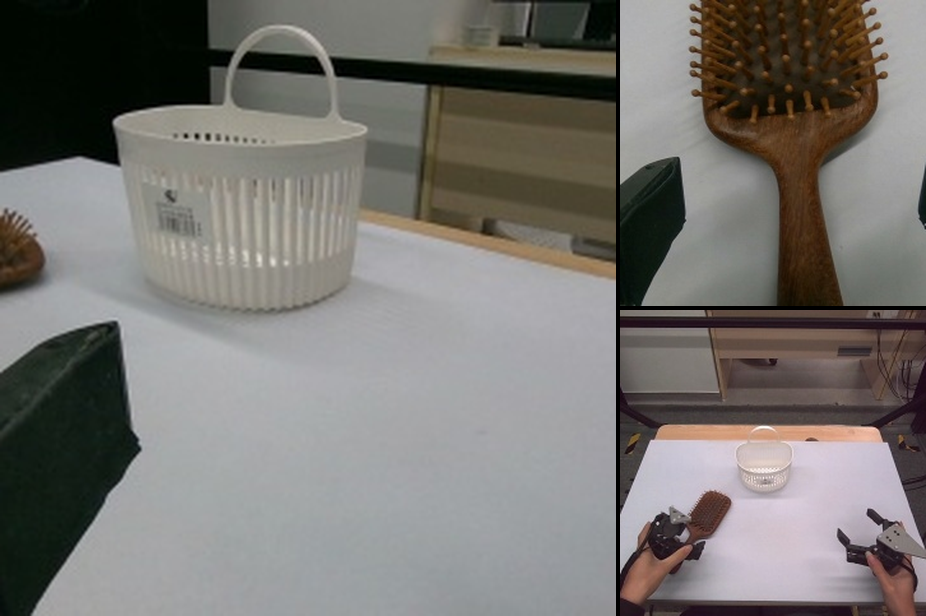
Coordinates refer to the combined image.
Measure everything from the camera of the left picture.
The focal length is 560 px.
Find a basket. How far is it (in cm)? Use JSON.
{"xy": [237, 204], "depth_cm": 30.2}
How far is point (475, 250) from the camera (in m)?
0.45
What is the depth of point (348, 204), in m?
0.33
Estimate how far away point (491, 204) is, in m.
1.49
